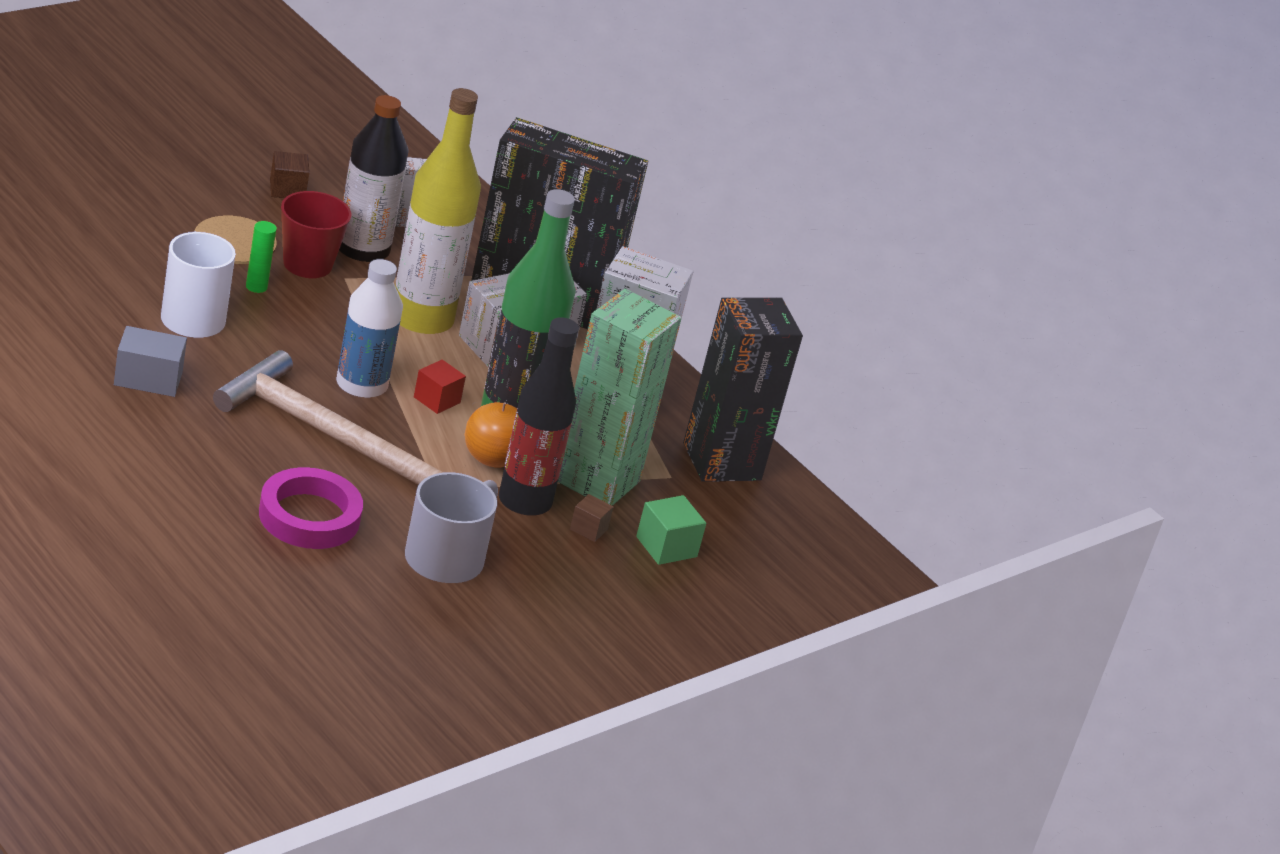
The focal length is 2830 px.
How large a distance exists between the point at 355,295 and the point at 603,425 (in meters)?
0.319

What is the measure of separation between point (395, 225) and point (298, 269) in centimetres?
18.1

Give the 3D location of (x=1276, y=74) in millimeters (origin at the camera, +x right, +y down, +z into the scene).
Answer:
(1372, -760, 6102)

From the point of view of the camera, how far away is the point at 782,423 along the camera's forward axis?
4.658 meters

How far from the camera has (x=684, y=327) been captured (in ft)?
15.847

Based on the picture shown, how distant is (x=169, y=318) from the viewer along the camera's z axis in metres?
3.205

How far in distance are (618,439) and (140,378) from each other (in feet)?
1.736

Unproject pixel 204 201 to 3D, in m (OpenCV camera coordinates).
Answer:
(-0.529, -0.274, 3.439)

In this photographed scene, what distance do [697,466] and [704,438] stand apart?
0.039m

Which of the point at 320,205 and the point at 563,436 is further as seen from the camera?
the point at 320,205

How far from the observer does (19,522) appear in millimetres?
2887

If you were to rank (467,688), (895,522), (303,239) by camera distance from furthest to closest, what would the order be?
(895,522) > (303,239) > (467,688)

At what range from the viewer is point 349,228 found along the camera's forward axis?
3384mm

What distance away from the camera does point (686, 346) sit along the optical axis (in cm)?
478.4

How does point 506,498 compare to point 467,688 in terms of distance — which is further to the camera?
point 506,498

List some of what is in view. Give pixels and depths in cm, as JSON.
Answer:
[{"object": "bottle", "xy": [375, 183], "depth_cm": 334.0}, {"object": "mug", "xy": [197, 284], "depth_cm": 316.6}]

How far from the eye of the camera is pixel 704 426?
317.1 centimetres

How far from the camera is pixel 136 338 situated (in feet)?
10.170
